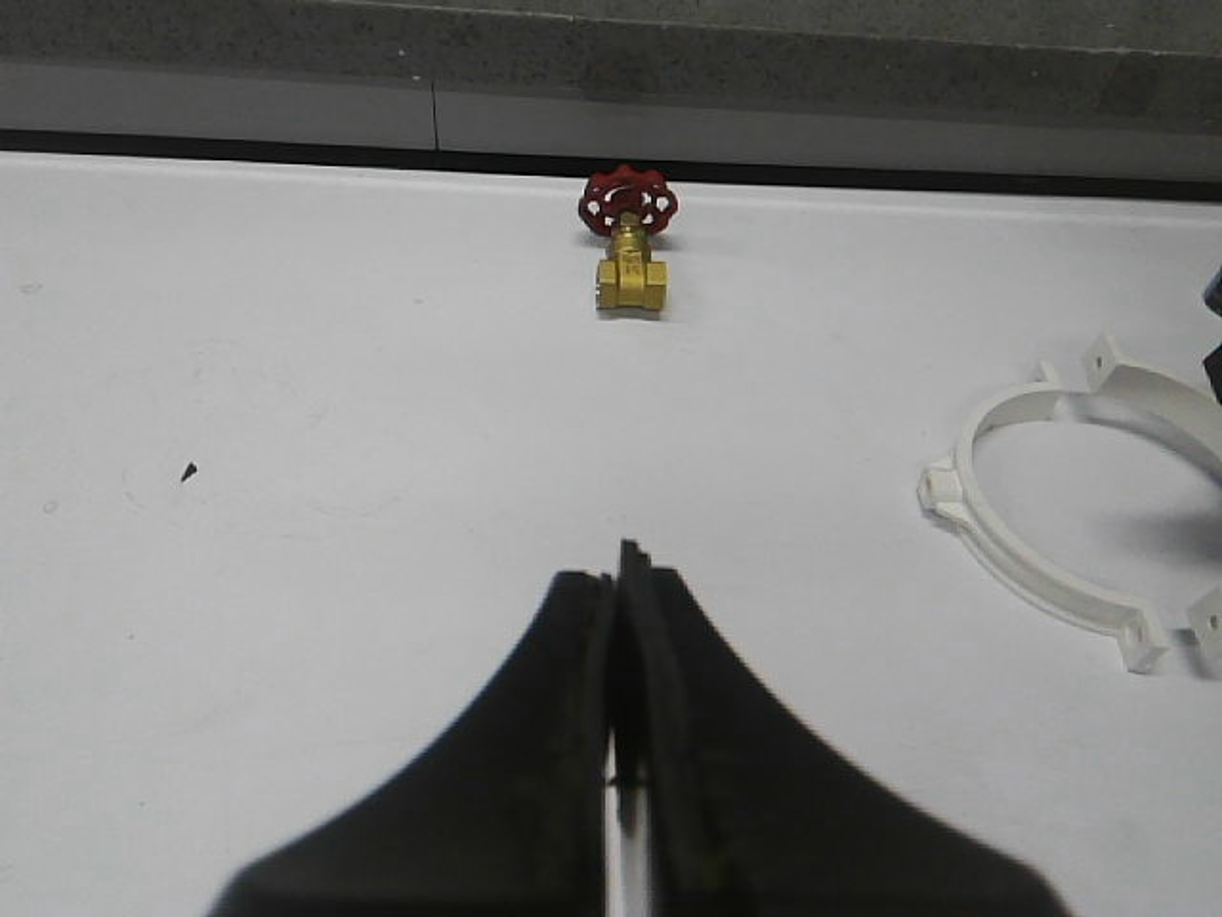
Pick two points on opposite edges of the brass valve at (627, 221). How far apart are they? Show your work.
Actual size ≈ 7.5 cm
Endpoints: (624, 309), (629, 166)
Size in pixels = sqrt((629 - 624)^2 + (309 - 166)^2) = 143 px
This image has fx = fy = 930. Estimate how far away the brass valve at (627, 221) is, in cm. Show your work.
Depth = focal length * actual size / size in pixels = 930 * 7.5 / 143 = 48.8 cm
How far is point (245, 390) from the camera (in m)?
0.420
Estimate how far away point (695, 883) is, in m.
0.062
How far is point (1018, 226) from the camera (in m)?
0.551
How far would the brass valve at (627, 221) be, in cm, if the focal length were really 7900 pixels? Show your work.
Depth = focal length * actual size / size in pixels = 7900 * 7.5 / 143 = 414.3 cm
